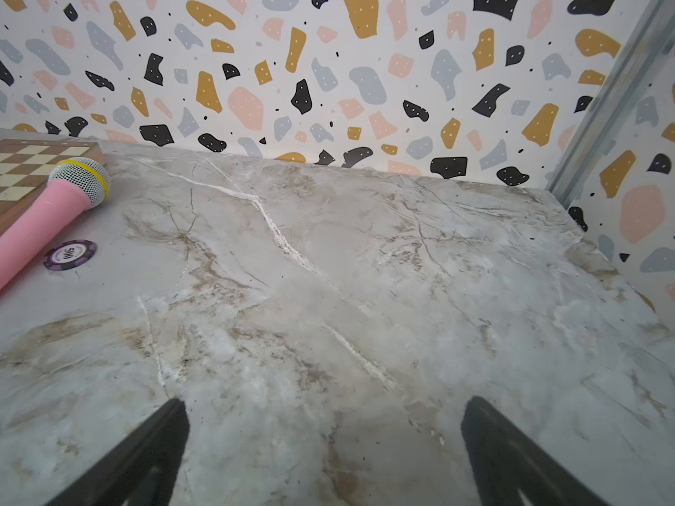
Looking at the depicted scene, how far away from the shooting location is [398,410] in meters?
0.19

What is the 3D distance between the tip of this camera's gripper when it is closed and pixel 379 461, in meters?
0.10

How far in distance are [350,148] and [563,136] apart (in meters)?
0.30

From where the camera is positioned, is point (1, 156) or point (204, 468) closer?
point (204, 468)

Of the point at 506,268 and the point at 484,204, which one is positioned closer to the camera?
the point at 506,268

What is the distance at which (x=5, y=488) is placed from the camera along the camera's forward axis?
14.1 cm

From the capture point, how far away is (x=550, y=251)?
32.4cm

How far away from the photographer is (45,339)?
19.9cm

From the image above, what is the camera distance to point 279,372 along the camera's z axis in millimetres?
198

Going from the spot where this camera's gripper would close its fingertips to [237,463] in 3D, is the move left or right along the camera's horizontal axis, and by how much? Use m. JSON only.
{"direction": "left", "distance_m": 0.054}

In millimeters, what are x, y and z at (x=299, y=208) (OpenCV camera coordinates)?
(-47, -51, 346)

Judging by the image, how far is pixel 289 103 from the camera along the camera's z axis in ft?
1.41

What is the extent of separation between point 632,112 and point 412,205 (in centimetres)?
29.0

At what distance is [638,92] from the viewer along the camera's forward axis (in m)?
0.36

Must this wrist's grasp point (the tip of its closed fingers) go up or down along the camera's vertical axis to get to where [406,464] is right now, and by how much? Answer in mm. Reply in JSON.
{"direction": "down", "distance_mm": 64}

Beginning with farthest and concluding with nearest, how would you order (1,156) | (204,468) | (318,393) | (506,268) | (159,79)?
(159,79) > (1,156) > (506,268) > (318,393) > (204,468)

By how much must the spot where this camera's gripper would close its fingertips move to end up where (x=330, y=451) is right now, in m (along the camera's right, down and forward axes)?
(-0.001, 0.058, 0.072)

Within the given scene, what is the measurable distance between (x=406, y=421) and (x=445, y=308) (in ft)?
0.33

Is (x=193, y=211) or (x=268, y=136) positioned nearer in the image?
(x=193, y=211)

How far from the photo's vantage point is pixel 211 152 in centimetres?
44.5

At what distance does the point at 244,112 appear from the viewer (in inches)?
17.53

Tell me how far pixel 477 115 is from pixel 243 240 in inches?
14.33

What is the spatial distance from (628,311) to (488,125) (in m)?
0.27

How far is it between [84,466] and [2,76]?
25.65 inches

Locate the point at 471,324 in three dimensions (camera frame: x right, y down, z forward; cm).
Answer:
(11.1, 5.5, 24.2)

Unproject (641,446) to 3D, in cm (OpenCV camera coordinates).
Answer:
(18.9, 11.3, 18.6)

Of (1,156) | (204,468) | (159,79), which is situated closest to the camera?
(204,468)
